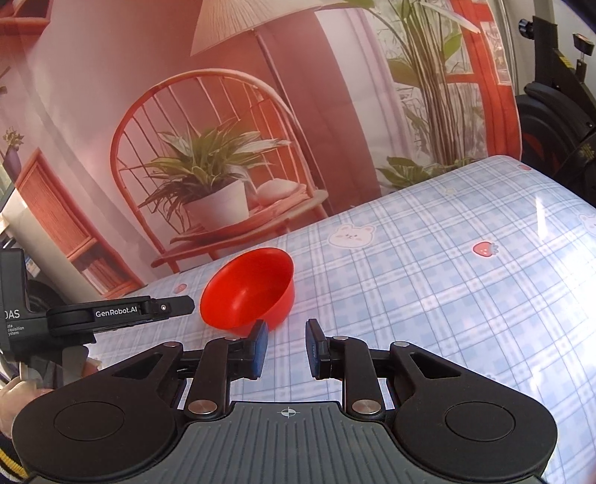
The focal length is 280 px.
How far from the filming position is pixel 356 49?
1.223 feet

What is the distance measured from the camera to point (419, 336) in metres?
0.219

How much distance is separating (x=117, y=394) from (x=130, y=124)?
55.0 cm

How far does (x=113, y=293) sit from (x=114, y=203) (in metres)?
0.311

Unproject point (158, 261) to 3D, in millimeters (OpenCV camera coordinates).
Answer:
(-327, 5, 663)

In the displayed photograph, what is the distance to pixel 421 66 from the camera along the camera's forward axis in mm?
380

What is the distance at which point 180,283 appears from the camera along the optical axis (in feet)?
1.521

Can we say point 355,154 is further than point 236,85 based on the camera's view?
Yes

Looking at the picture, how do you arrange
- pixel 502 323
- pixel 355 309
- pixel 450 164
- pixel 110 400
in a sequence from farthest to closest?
1. pixel 450 164
2. pixel 355 309
3. pixel 502 323
4. pixel 110 400

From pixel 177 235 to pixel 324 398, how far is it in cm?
52.3

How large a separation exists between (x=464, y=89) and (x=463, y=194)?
282 mm

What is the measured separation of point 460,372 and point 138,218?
66.0 cm

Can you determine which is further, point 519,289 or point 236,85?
point 236,85

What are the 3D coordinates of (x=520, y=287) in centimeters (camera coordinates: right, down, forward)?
(22.4, 2.6, 19.5)

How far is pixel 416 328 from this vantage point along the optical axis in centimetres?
22.6

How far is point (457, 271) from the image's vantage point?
24.6 cm

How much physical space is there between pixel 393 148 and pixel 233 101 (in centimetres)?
32.2

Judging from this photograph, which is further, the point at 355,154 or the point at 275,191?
the point at 275,191

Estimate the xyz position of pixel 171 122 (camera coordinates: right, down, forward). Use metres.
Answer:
(-0.215, -0.258, 0.445)

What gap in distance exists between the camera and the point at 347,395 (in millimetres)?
61

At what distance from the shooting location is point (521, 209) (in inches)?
9.91

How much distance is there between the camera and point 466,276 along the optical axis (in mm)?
237

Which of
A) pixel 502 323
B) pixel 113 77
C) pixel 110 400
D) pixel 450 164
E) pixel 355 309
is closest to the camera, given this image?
pixel 110 400
